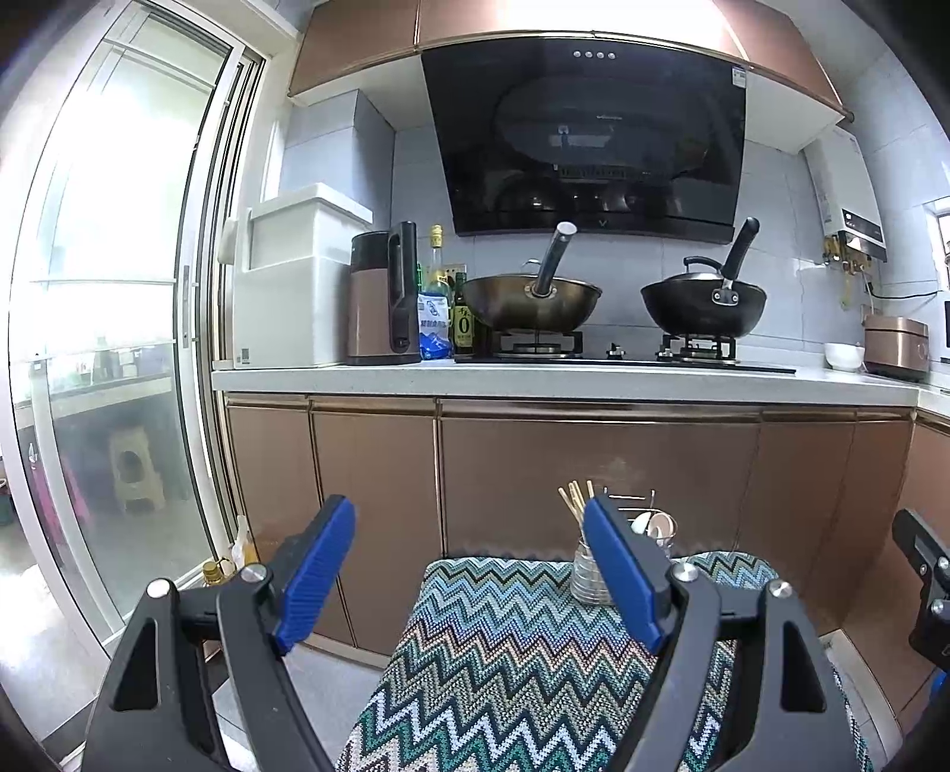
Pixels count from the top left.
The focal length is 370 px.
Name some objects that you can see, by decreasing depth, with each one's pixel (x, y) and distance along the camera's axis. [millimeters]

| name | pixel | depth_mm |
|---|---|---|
| glass bottle | [462, 332] | 1055 |
| glass bottle | [435, 281] | 900 |
| blue white plastic bag | [433, 310] | 830 |
| wok | [545, 301] | 705 |
| glass bottle | [213, 575] | 654 |
| brown electric kettle | [383, 325] | 647 |
| white plastic container | [291, 254] | 629 |
| wok | [716, 304] | 595 |
| wire utensil holder | [588, 585] | 463 |

